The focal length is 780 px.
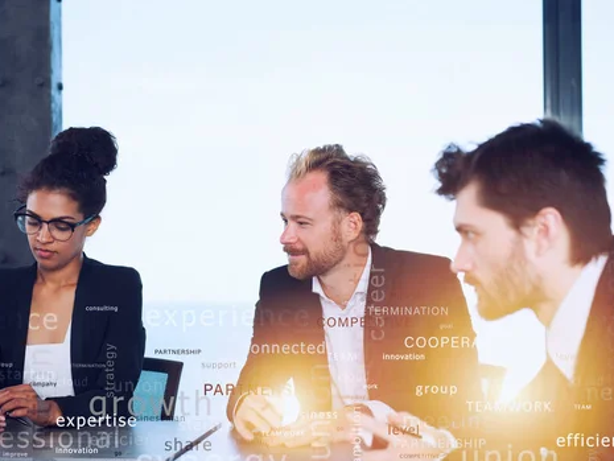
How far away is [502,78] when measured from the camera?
225cm

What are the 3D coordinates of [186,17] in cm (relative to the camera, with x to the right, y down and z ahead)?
(-36, -64, 235)

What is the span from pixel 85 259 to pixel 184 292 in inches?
13.7

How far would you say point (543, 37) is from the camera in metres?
2.27

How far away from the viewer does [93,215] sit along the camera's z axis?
2.33 m

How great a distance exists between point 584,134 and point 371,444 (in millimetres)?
1047

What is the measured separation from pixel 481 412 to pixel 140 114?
1.31 m

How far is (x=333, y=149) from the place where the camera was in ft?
7.50

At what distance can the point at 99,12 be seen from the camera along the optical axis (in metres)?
2.38

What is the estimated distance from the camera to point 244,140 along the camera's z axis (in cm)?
230

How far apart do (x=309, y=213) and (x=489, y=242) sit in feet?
1.81

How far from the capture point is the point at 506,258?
6.71 ft

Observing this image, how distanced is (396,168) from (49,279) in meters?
1.12

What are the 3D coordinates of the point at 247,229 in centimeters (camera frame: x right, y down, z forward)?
(-17, 0, 227)

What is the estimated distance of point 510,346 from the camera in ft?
7.05

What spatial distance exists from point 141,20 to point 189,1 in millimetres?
156

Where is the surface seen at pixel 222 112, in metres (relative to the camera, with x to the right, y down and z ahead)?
(-0.25, -0.35, 2.32)

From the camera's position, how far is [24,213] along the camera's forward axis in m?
2.46
